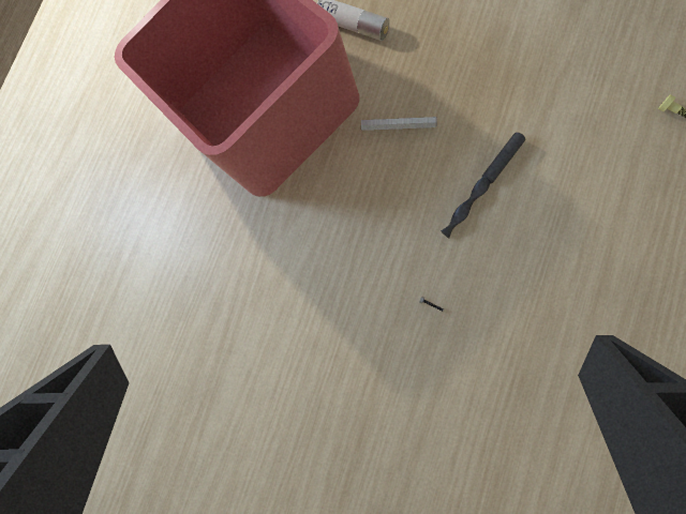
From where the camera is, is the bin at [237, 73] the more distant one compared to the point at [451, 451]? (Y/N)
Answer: Y
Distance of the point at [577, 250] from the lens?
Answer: 12.6 in
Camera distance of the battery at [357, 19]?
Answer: 14.8 in
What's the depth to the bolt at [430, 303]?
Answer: 13.0 in
